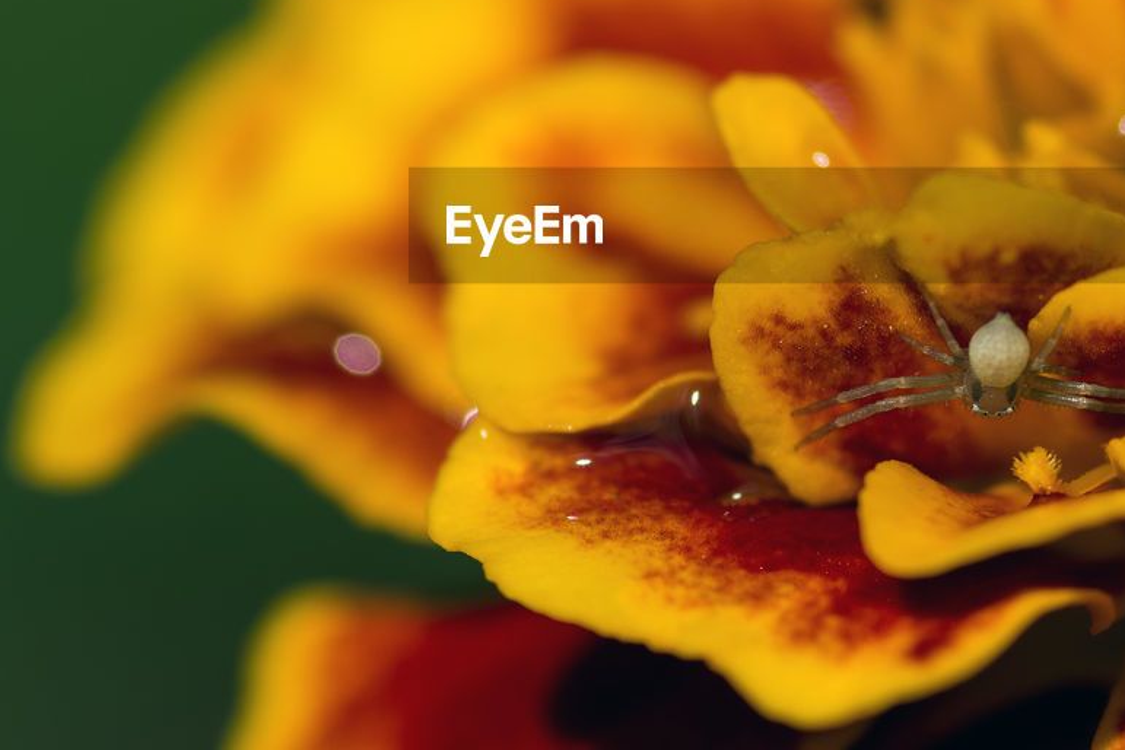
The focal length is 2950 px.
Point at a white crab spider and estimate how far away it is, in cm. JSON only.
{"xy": [984, 375], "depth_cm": 7.2}
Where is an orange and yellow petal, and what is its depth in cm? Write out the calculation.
Location: (734, 572)
Edges: (437, 495), (1109, 617)
Apparent span = √((1109 - 437)² + (617 - 495)²) = 683 px
Real span ≈ 1.7 cm
Distance from the camera = focal length · real span / apparent span = 2950 · 1.7 / 683 = 7.3 cm
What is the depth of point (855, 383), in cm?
7.5
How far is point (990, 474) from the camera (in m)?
0.08
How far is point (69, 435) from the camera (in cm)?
10.1
